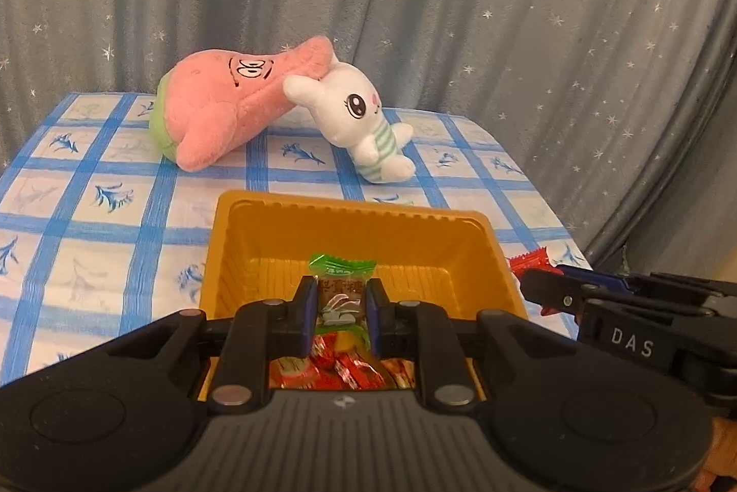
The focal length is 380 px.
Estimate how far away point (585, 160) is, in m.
0.976
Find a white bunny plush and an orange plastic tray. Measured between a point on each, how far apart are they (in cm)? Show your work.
White bunny plush: pixel (343, 102), depth ≈ 41.3 cm
Orange plastic tray: pixel (445, 258), depth ≈ 39.5 cm
Gap across the image ≈ 20.3 cm
Depth gap = 41.3 − 39.5 = 1.8 cm
Total distance = √(gap across the image² + depth gap²) = √(20.3² + 1.8²) = 20.4 cm
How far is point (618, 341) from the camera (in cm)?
11.0
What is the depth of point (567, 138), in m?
0.960
